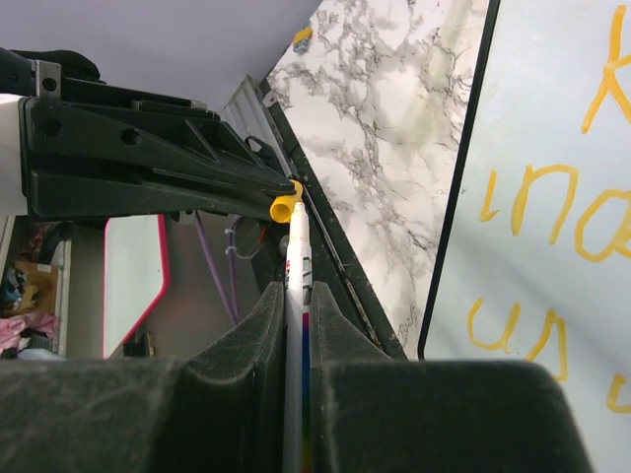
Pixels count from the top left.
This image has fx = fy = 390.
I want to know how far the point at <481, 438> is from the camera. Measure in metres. I'd say 0.032 metres.
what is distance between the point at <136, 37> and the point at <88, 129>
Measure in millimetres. About 530 millimetres.
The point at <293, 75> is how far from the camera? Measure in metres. Roughly 0.608 metres.
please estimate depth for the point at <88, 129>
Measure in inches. Roughly 7.0 inches.
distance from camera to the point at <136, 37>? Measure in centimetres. Close to 60.1 centimetres.
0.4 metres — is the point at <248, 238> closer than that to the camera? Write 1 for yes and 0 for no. 0
